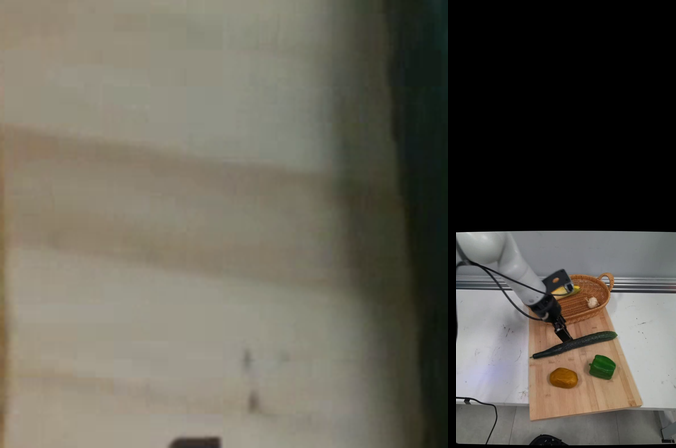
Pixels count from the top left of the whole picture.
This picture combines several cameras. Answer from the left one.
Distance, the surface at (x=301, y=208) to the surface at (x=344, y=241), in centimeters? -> 1.1 cm.
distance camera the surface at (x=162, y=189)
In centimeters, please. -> 28.0 cm.
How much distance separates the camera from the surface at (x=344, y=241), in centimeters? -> 27.8 cm.
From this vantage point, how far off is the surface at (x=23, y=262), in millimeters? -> 278 mm.
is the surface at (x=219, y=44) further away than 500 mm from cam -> No.
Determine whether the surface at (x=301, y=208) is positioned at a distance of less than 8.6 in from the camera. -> No.
